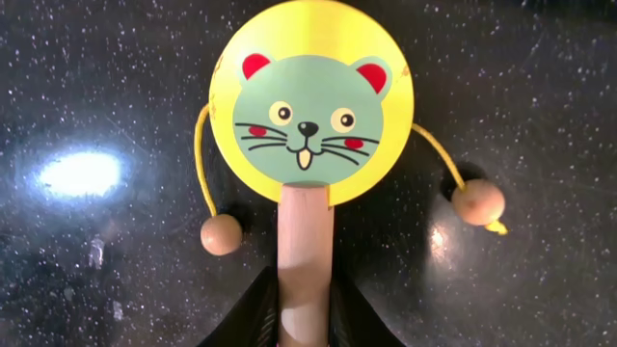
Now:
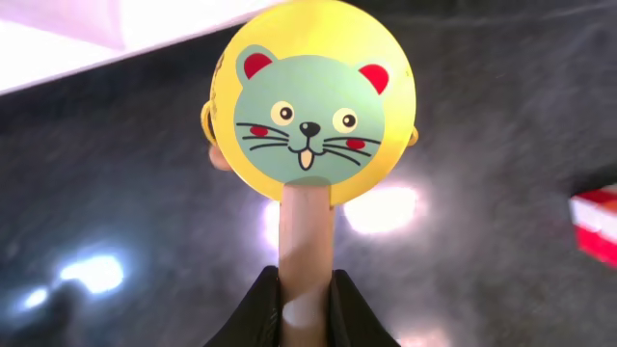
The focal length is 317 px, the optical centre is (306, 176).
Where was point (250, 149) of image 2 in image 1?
moved
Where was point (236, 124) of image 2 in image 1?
moved
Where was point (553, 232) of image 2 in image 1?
out of view
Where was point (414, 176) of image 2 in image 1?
out of view
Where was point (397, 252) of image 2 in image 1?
out of view
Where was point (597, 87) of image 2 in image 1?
out of view
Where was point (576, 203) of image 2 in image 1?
out of view
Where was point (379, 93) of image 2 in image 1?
moved
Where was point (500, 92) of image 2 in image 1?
out of view
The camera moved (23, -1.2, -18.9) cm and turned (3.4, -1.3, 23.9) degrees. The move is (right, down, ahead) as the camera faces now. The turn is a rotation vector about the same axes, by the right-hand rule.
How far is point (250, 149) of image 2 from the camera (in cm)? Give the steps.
Match in image 1: it moved, so can't triangulate
Estimated depth ≈ 7.5 cm
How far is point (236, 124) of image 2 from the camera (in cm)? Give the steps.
Match in image 1: it moved, so can't triangulate
Estimated depth ≈ 7.4 cm
